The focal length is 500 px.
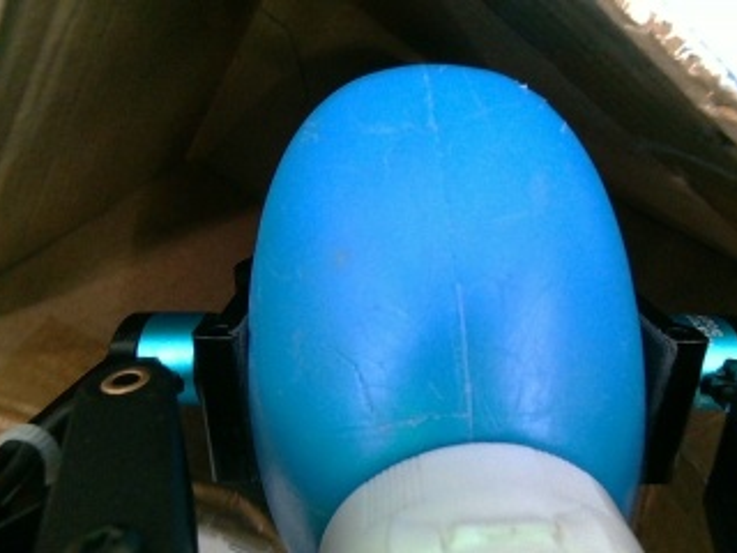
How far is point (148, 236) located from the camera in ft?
0.473

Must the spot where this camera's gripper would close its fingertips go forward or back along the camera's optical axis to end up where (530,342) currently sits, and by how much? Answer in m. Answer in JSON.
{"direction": "back", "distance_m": 0.047}

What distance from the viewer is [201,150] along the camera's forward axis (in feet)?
0.717

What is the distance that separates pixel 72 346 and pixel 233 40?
0.141 metres

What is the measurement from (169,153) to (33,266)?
0.090 metres

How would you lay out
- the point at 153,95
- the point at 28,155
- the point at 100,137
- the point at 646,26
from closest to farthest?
1. the point at 646,26
2. the point at 28,155
3. the point at 100,137
4. the point at 153,95

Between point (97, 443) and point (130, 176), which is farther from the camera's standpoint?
point (130, 176)

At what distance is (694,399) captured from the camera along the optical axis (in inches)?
3.23

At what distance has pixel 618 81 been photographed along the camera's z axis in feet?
0.248

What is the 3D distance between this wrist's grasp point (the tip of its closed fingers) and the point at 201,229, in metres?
0.093

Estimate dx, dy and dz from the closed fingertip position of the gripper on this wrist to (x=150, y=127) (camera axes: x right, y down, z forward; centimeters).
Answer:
(-7.4, -5.0, 3.0)

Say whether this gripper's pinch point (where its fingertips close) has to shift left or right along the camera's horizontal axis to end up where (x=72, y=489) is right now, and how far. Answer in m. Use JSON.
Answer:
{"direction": "left", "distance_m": 0.045}

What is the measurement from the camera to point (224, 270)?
159 mm

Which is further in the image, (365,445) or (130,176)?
(130,176)

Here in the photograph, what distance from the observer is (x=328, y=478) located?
0.065 m

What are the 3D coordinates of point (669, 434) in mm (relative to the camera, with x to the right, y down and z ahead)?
(51, 27, 83)

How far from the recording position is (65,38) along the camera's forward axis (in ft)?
0.236

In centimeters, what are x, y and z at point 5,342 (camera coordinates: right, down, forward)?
(-6.1, 1.1, 8.6)

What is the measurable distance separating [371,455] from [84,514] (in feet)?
0.104

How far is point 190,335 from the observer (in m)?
0.082

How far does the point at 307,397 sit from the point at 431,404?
17 mm

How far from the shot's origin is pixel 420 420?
0.063 m

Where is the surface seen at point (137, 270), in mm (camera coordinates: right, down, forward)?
(-58, -1, 127)

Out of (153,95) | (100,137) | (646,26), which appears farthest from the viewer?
(153,95)

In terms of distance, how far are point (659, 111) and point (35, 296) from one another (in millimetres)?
114

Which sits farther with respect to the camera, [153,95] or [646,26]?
[153,95]
